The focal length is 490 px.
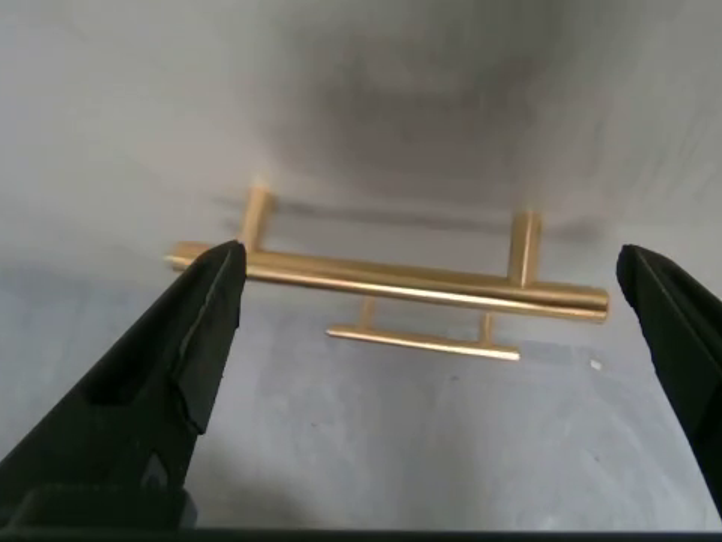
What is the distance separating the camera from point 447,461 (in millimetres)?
501

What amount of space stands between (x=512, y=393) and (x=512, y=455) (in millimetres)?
61

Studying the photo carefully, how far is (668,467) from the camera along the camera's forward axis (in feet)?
1.504

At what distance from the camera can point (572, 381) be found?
494 millimetres

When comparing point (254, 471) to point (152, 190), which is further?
point (254, 471)

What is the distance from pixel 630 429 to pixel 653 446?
25 mm

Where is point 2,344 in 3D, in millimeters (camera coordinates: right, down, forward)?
(-441, 90, 641)

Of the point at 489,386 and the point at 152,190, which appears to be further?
the point at 489,386

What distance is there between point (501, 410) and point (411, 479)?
11.7cm

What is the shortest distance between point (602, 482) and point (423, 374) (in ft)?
0.676

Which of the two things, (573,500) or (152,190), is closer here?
(152,190)

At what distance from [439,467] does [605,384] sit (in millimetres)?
191

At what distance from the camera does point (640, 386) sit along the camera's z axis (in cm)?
47.7

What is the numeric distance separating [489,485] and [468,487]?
0.070 feet

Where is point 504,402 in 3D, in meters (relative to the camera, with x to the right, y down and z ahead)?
(0.151, 0.138, 0.504)

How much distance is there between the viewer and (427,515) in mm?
494

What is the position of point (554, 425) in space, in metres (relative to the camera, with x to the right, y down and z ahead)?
(0.199, 0.158, 0.489)

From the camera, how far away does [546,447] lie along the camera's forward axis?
48.5cm

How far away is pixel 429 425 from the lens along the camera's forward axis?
20.21 inches

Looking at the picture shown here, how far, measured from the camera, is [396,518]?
20.02 inches

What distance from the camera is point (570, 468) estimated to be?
0.476m
